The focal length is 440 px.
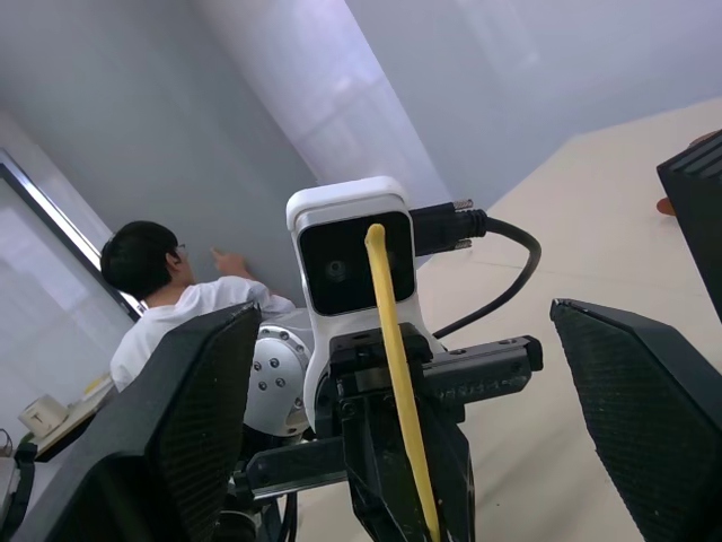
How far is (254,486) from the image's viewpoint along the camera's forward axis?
0.519 feet

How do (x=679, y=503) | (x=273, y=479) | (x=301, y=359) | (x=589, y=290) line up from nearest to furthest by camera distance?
(x=679, y=503) < (x=273, y=479) < (x=301, y=359) < (x=589, y=290)

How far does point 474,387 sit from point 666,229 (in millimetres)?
387

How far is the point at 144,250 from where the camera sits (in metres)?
1.16

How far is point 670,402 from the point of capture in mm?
64

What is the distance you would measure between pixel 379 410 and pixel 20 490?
0.26m

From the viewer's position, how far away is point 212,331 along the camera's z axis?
77 millimetres

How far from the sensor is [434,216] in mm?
174

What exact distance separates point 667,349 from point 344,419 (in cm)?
10.4

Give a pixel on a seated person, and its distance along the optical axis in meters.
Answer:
(158, 297), 1.182 meters

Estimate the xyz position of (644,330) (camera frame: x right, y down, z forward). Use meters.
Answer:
(0.047, 0.010, 0.073)

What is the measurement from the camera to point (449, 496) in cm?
10.2

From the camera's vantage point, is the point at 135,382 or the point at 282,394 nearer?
the point at 135,382

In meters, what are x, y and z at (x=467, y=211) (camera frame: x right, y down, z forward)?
(0.042, -0.022, 0.174)

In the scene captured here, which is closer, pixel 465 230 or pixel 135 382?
pixel 135 382

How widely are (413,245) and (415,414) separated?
73 millimetres

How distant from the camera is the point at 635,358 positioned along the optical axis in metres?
0.07

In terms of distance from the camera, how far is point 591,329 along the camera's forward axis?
8.6cm
